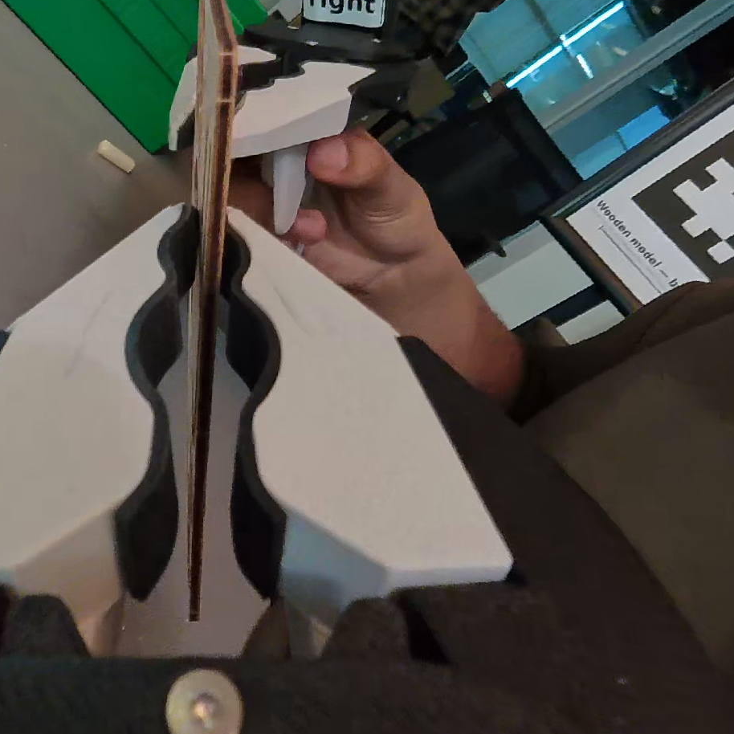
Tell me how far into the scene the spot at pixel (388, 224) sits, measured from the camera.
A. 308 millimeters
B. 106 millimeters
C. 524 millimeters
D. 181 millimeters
A
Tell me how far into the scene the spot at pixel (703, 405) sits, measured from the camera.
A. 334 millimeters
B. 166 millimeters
A
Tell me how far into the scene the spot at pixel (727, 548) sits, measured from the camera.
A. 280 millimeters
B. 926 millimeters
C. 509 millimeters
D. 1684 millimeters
A
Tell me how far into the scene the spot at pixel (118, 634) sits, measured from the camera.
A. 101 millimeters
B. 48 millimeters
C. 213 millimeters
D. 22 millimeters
C
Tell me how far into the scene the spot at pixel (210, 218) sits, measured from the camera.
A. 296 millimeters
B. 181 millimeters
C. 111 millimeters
C
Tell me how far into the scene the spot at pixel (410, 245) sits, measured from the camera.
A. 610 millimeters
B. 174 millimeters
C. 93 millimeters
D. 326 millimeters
D
